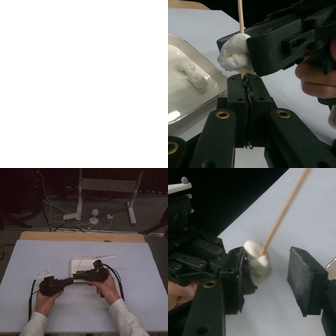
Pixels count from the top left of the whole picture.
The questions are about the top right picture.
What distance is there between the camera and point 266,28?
0.159 metres

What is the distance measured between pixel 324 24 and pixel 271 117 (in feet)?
0.248

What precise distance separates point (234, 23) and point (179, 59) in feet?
1.105

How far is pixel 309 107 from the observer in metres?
0.378

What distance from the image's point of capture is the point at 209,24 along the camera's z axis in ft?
1.444

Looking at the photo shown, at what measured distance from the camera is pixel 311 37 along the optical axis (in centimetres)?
11.3

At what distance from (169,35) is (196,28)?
0.123 meters

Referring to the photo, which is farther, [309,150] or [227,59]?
[227,59]

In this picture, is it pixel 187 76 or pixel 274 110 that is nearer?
pixel 274 110

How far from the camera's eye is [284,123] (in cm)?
7.0

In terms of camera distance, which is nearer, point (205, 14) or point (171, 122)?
point (171, 122)

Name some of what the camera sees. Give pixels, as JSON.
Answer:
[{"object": "thin wooden stick", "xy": [240, 11]}]

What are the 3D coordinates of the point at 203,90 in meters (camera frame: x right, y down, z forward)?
(-0.072, 0.010, 0.241)

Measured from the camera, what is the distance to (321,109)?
401 millimetres

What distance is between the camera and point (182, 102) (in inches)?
8.08

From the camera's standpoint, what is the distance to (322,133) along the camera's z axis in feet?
1.078

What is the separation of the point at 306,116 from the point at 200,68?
8.78 inches

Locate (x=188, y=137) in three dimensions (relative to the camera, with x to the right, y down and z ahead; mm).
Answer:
(-71, 60, 177)
